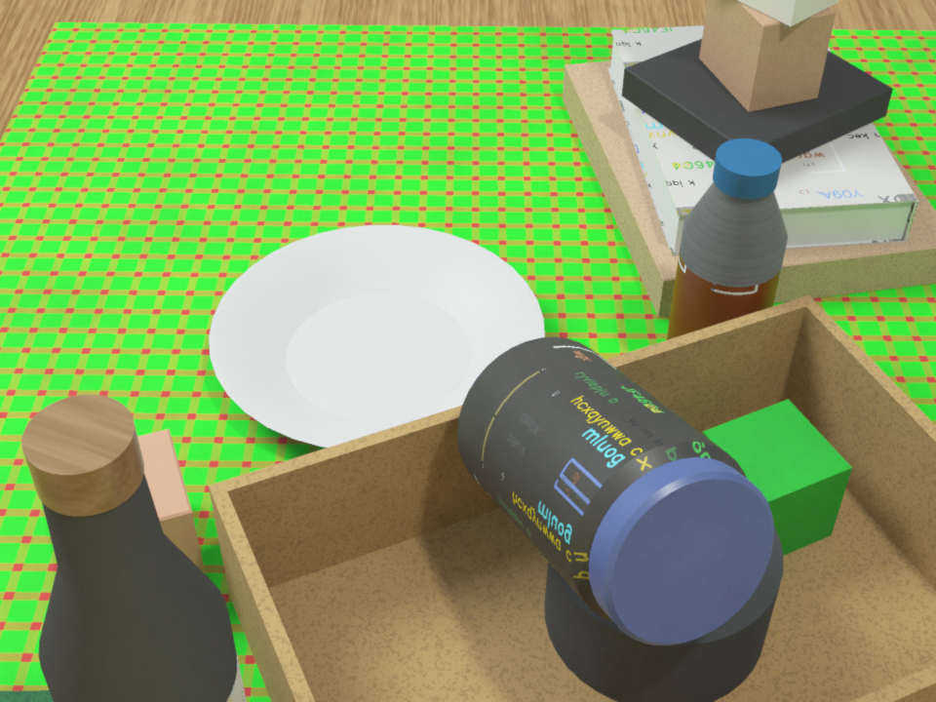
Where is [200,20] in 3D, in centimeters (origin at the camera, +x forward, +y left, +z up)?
(246.5, 49.7, 61.3)

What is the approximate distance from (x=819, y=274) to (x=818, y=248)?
0.015 metres

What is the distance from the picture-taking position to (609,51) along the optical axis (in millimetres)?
953

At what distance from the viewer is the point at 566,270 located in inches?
30.44

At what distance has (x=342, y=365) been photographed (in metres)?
0.708

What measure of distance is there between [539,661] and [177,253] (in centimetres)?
34.7

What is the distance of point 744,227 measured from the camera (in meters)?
0.617

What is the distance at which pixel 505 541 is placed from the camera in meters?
0.623

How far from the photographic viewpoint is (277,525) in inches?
22.74

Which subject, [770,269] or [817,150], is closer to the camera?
[770,269]

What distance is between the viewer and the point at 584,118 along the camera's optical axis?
85.1cm

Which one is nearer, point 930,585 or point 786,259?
point 930,585

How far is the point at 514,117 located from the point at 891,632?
0.441 metres

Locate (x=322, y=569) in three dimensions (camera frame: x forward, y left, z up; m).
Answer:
(0.611, 0.067, -0.101)

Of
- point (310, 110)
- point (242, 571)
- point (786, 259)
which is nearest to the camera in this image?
point (242, 571)

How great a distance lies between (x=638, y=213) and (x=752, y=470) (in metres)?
0.221

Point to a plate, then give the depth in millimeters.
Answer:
(366,330), 729 millimeters

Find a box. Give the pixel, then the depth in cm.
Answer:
(764,54), 73.0 cm

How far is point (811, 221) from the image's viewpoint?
0.735m
